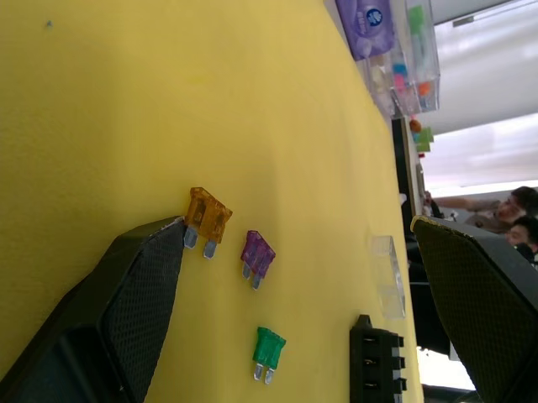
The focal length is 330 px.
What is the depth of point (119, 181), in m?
0.083
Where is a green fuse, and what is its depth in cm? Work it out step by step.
Location: (269, 347)
Edge pixels: (256, 379), (273, 331)
Size in pixels = √((273 - 256)² + (379 - 331)²) = 51 px
Actual size ≈ 1.9 cm
Distance = focal length · actual size / size in pixels = 330 · 1.9 / 51 = 12.3 cm
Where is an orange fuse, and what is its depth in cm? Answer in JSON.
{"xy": [207, 217], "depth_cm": 10.9}
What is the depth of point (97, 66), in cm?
8.2
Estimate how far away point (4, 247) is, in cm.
6.0
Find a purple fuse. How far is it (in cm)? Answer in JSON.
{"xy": [256, 253], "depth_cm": 13.3}
